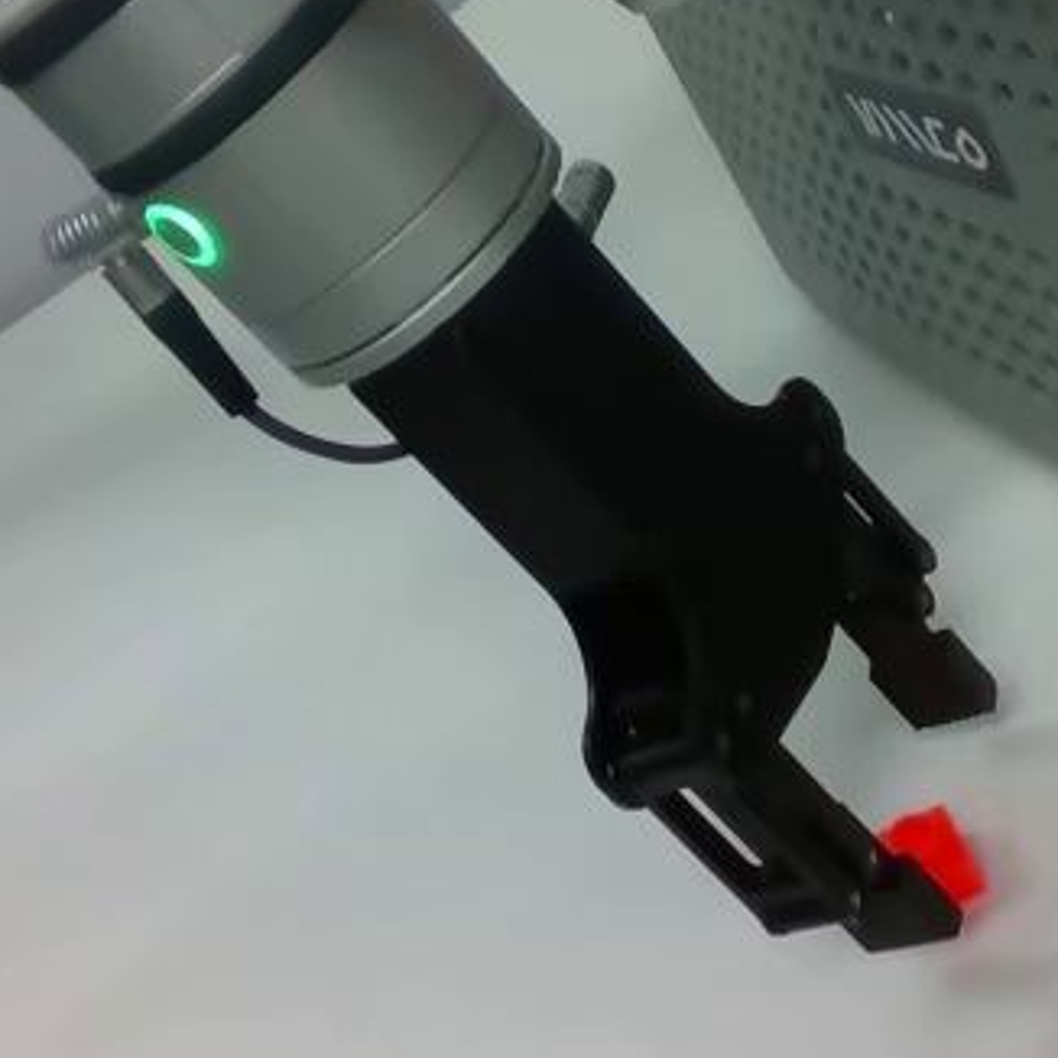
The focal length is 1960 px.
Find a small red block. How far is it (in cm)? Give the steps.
Position in the image: (929, 861)
Edges: (900, 815), (989, 890)
Size in the image = √((989 − 900)² + (890 − 815)²) = 116 px
Actual size ≈ 2.1 cm
Distance = focal length × actual size / size in the image = 1960 × 2.1 / 116 = 35.5 cm
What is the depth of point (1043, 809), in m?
0.38
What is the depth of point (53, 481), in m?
0.70
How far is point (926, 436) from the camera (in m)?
0.48
